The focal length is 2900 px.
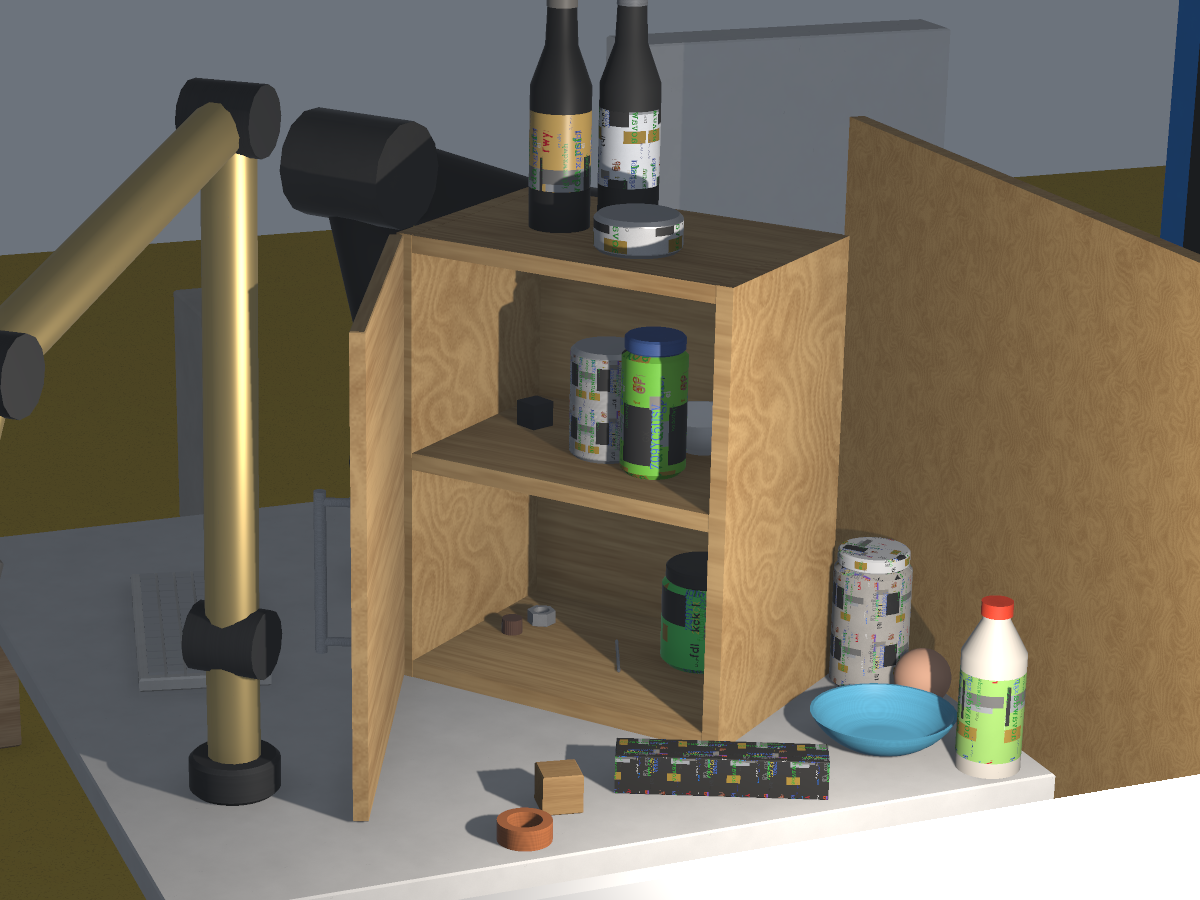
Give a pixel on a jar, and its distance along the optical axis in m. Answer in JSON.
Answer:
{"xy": [870, 610], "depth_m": 2.853}

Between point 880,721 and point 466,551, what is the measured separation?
46.2cm

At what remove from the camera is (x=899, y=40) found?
237.48 inches

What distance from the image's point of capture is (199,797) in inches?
103.10

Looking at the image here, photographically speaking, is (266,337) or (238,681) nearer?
(238,681)

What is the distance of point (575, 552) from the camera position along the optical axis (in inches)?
120.47

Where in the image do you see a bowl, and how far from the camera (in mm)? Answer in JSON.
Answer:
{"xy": [883, 718], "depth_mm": 2814}

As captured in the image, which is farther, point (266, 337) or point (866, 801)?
point (266, 337)

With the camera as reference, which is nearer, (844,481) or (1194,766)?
(1194,766)

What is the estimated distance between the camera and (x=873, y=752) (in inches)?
107.08

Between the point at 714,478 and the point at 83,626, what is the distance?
75.3cm

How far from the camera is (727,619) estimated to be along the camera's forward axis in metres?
2.710

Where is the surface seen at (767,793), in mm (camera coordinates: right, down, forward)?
(153, 314, 2648)

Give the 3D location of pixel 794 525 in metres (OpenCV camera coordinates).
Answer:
(0.188, 0.073, 2.804)

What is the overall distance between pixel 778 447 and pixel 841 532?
964 millimetres

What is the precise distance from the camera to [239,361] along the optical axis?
2509 mm

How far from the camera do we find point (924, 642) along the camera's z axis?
3511 millimetres

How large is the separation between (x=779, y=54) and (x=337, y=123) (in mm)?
3126

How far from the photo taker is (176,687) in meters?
2.862
